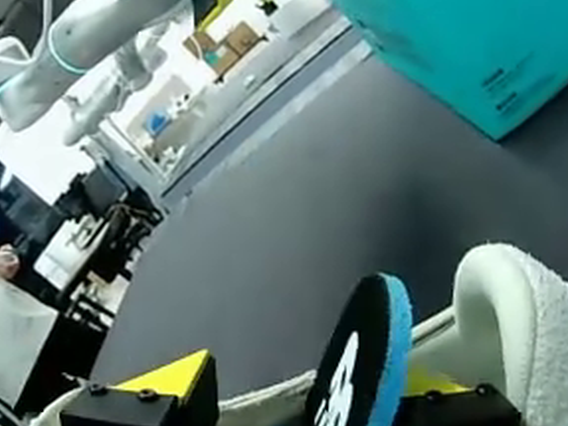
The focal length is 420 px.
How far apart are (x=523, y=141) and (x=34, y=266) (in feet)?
9.102

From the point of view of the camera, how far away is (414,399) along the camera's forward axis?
8.3cm

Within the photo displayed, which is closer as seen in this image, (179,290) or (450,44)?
(450,44)

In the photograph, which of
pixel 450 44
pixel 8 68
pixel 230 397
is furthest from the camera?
pixel 8 68

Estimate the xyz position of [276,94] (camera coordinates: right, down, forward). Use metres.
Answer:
(-0.024, -0.342, 1.169)

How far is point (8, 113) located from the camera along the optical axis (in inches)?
23.59

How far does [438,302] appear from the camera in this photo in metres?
0.236

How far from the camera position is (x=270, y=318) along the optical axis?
360mm

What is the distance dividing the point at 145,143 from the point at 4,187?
2.431 meters

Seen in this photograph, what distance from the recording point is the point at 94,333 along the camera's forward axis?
51.45 inches

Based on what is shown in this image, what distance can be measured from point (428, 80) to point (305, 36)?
128.9 cm

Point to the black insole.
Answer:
[349, 409]

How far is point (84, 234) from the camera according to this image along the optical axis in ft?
16.886

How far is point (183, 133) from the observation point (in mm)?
4416

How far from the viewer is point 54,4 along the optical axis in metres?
4.055

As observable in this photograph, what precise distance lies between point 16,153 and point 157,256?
5.496 meters

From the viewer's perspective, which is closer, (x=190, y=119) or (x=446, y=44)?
(x=446, y=44)

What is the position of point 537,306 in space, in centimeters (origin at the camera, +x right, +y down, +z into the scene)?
(5.0, 1.9, 7.0)
